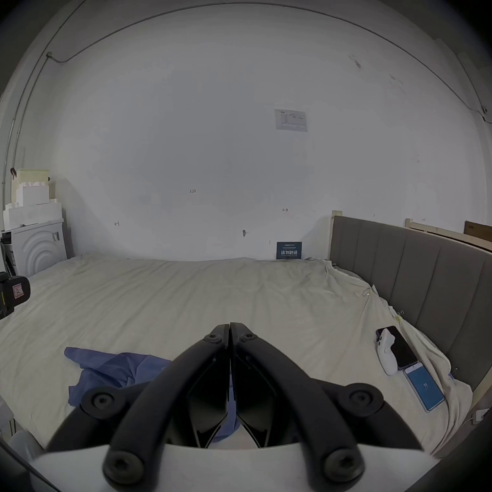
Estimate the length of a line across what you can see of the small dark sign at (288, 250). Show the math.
Real span ≈ 17.5 cm
Opposite edges: (276, 250), (301, 250)
Apparent span = 301 − 276 = 25 px
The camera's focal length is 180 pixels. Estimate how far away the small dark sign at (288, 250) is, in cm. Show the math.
Depth = focal length × real span / apparent span = 180 × 17.5 / 25 = 126.0 cm
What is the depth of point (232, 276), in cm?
90.1
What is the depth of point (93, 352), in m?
0.340
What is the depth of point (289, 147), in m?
1.056
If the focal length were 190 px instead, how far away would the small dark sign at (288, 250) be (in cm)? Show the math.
Depth = focal length × real span / apparent span = 190 × 17.5 / 25 = 133.0 cm
